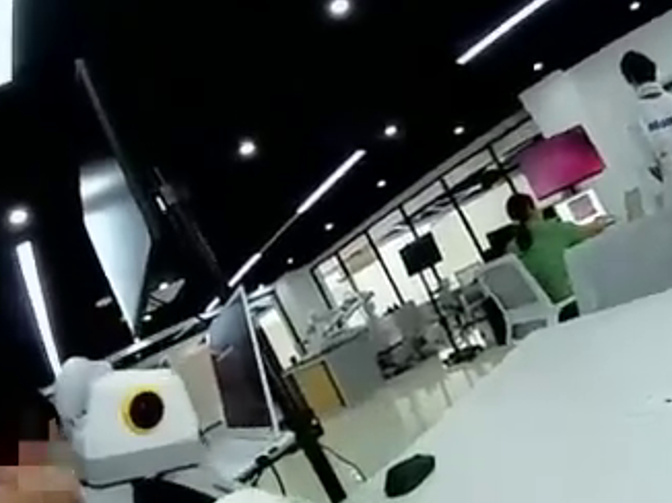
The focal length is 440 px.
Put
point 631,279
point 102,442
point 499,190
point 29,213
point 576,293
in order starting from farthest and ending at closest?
point 499,190 > point 29,213 > point 576,293 > point 631,279 > point 102,442

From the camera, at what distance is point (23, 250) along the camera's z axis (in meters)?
2.720

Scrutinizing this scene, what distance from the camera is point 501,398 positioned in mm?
781

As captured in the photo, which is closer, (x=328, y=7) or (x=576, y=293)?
(x=576, y=293)

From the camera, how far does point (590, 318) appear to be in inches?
39.80

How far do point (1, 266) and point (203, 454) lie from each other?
3746mm

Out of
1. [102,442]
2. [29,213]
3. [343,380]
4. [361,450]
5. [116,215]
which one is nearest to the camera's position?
[102,442]

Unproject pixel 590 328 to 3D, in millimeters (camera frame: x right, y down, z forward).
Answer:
(628, 141, 928)

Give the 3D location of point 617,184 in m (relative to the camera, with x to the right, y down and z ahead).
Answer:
(2.947, -0.931, 3.890)

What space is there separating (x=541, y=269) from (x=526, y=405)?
1.742m

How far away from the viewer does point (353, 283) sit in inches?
228.99

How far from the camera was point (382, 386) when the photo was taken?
523.9 centimetres

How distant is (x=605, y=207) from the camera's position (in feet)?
8.627

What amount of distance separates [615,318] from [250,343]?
2.789 feet

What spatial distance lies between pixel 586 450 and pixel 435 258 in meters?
4.234

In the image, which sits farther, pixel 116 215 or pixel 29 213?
pixel 29 213

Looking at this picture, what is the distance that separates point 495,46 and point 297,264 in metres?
3.774

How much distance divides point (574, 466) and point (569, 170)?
2745mm

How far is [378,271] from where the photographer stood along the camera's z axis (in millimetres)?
5806

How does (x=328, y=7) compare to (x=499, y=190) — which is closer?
(x=328, y=7)

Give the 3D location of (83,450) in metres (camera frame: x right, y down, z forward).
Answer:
(-0.141, 0.105, 0.194)

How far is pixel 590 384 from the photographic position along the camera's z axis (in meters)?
0.621

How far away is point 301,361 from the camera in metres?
5.179
